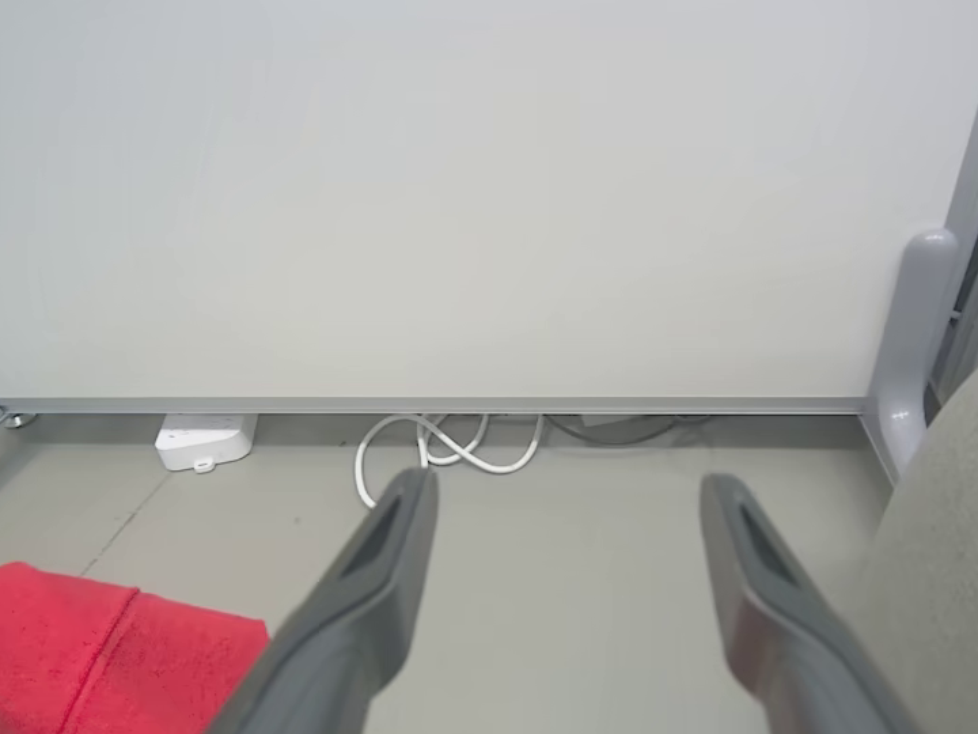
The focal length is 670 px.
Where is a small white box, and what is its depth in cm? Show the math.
Pixel: (203, 439)
Edge pixels: (156, 442), (250, 444)
Apparent size = √((250 - 156)² + (444 - 442)²) = 94 px
Real size ≈ 9.8 cm
Depth = focal length · real size / apparent size = 670 · 9.8 / 94 = 69.9 cm
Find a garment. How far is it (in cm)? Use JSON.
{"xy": [94, 668], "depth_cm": 20.0}
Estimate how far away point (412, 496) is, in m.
0.097
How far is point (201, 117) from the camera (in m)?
0.508
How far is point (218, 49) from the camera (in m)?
0.475
